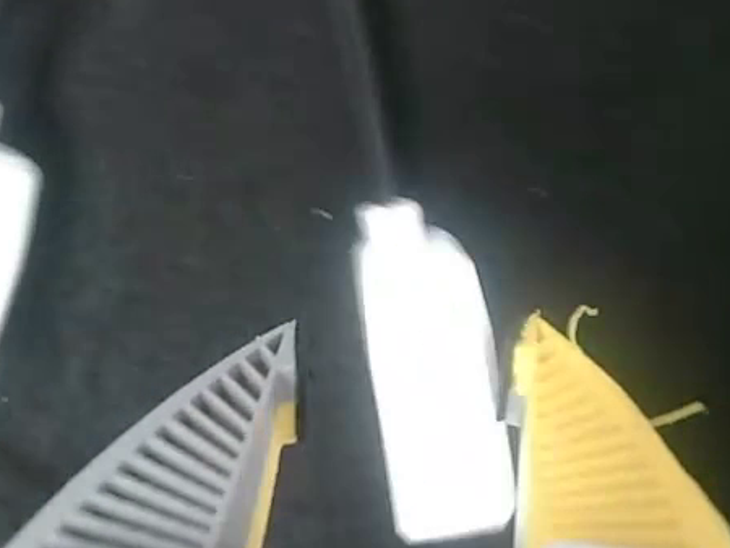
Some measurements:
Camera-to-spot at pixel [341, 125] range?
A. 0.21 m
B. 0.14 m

B. 0.14 m

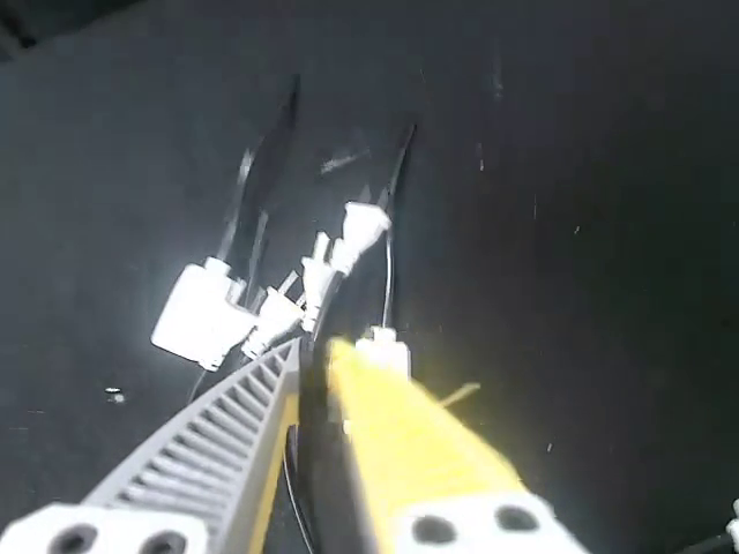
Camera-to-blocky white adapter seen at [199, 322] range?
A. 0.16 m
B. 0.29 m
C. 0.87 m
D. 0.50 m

B. 0.29 m

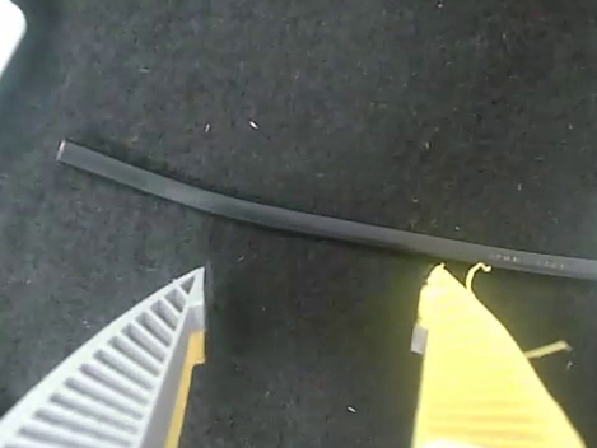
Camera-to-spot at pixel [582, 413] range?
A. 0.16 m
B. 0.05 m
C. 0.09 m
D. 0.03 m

A. 0.16 m

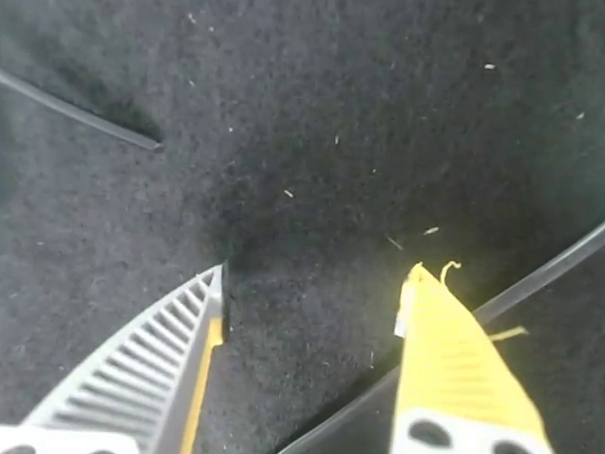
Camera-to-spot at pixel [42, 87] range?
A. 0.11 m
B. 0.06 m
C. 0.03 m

A. 0.11 m

